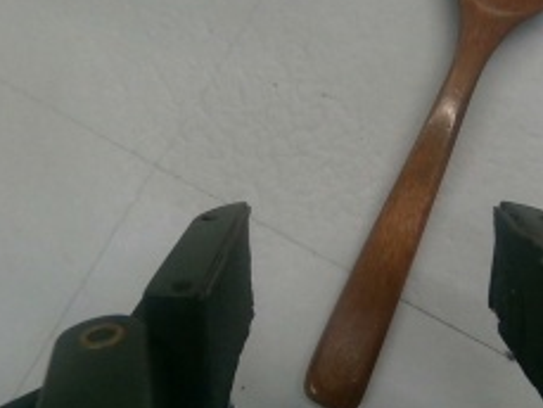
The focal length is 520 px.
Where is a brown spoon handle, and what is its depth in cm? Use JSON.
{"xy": [354, 338], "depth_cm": 13.8}
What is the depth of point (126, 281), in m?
0.15
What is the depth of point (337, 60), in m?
0.16
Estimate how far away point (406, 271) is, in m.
0.14
